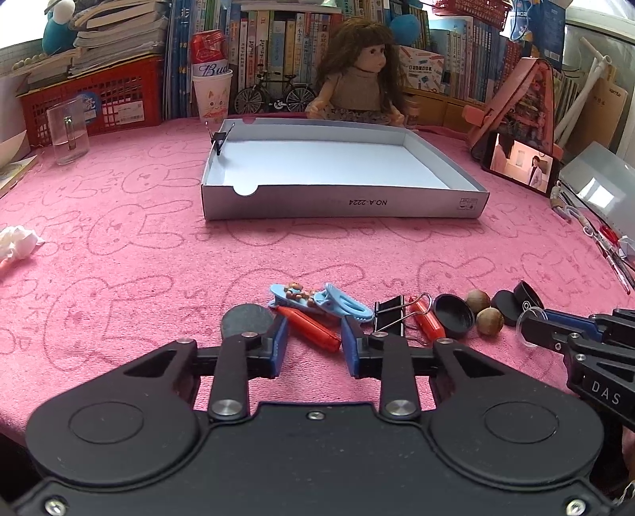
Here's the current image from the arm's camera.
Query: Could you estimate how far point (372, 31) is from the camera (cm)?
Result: Close to 40.6 cm.
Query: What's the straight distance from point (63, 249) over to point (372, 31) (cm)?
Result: Roughly 54.7 cm.
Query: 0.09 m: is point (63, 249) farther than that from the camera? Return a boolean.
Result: true
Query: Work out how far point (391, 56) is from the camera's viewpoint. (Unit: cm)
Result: Maybe 47.1 cm.
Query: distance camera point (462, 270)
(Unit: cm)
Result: About 24.0 cm from the camera.
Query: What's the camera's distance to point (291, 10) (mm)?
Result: Around 455 mm.
